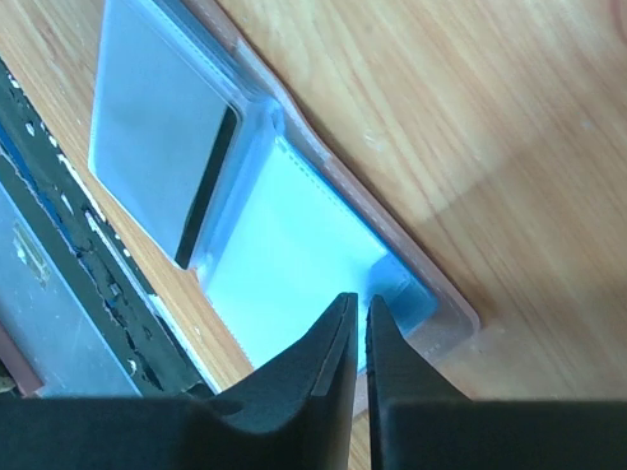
How much farther from the camera is the surface at (330,26) than the surface at (504,130) (centimetres)? Digits only.
Answer:
2
From the camera, how far is the surface at (168,357) (centimetres)? Digits only.
Answer:
32
Who's closer to the camera, the surface at (195,246) or the surface at (506,79)?
Answer:
surface at (506,79)
Which has the lower depth value, the surface at (430,214) or the surface at (14,297)?
Answer:
surface at (430,214)
What is the true 3D distance from the surface at (430,214) to the surface at (14,297) (centimetres)? Digits only.
Answer:
53
